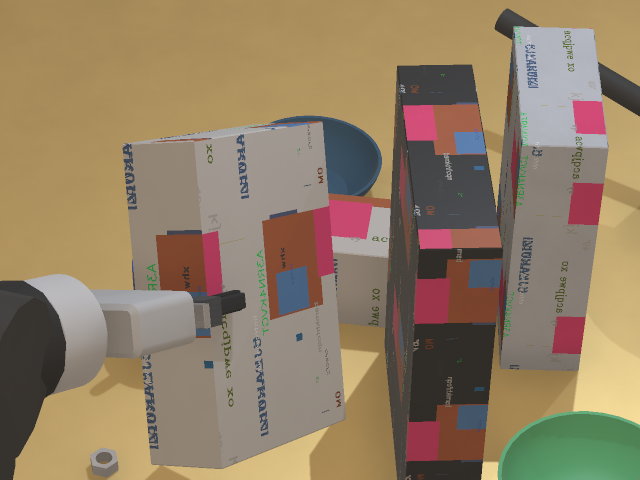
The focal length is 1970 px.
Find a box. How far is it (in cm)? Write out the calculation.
Position in the image: (257, 248)
Endpoints: (222, 129), (251, 456)
Apparent span = √((251 − 222)² + (456 − 129)²) = 328 px
Physical span ≈ 21.7 cm
Depth = focal length × physical span ÷ apparent span = 1970 × 21.7 ÷ 328 = 130.3 cm
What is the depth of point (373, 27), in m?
1.919
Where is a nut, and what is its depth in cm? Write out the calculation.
Position in the image: (101, 457)
Endpoints: (91, 464), (117, 460)
Apparent span = √((117 − 91)² + (464 − 460)²) = 26 px
Physical span ≈ 1.9 cm
Depth = focal length × physical span ÷ apparent span = 1970 × 1.9 ÷ 26 = 144.0 cm
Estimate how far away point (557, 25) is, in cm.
192.5
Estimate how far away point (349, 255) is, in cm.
155.1
